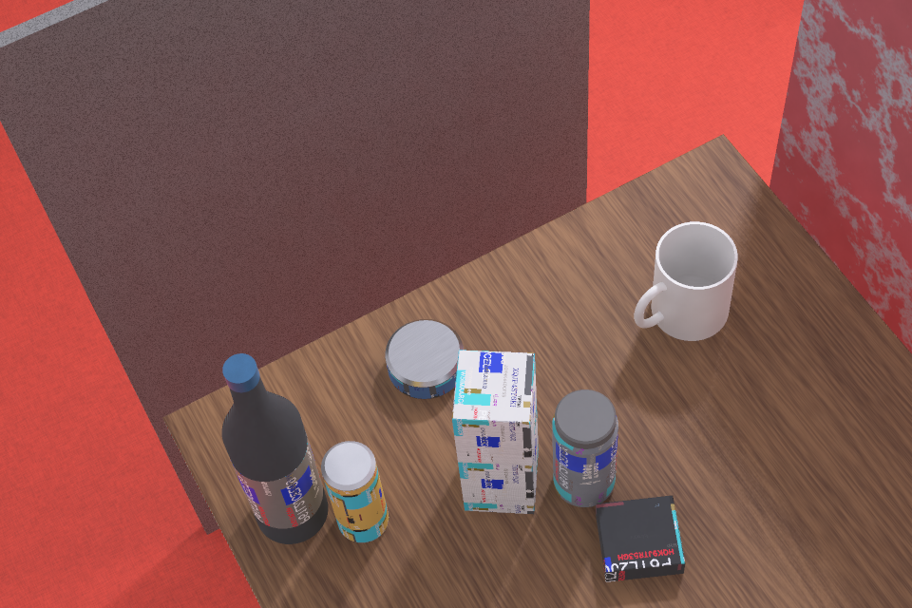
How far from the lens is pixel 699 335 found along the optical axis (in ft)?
5.48

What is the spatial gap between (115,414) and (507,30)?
1.15 metres

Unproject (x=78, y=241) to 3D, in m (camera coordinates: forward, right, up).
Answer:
(1.878, -0.462, 0.076)

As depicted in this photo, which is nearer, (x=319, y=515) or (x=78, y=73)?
(x=319, y=515)

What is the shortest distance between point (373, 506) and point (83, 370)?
1.42 metres

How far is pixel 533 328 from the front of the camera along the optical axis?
5.579 ft

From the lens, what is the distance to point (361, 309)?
2323 mm

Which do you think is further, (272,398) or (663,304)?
(663,304)

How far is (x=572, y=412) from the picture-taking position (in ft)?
4.84

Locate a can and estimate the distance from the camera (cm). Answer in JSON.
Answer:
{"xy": [355, 491], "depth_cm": 147.1}

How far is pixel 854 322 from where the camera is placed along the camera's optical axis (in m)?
1.68

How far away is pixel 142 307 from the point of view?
80.39 inches

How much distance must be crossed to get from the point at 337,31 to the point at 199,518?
1.03 metres

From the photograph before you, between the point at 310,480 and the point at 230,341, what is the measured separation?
737mm

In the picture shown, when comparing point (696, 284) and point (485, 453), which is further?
point (696, 284)

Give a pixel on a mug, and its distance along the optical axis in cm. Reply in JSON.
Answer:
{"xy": [693, 267], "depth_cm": 170.3}

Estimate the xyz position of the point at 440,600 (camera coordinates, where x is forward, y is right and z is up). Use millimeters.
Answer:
(1539, -16, -297)

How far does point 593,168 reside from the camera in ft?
9.75

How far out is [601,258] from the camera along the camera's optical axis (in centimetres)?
174.3
